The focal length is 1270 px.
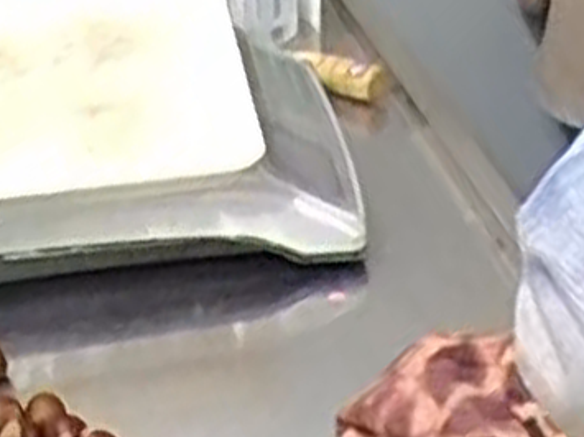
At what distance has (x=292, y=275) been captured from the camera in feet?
2.565

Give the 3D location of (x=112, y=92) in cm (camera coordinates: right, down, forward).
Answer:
(-11.3, -7.9, 80.2)

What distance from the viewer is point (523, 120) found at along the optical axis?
3.911 ft

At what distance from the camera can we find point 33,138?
29.59 inches

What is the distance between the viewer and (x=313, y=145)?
0.823 metres

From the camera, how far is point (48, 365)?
778 millimetres

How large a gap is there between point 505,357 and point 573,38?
2.031ft

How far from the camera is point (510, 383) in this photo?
1.228 feet

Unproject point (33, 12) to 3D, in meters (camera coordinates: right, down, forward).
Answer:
(-0.185, -0.149, 0.913)

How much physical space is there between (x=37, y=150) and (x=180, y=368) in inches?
7.76

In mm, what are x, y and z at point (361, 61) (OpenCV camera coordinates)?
(48, -112, 935)

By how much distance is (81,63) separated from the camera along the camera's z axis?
835 mm

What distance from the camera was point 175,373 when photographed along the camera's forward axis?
33.93 inches

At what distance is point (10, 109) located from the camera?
30.27 inches
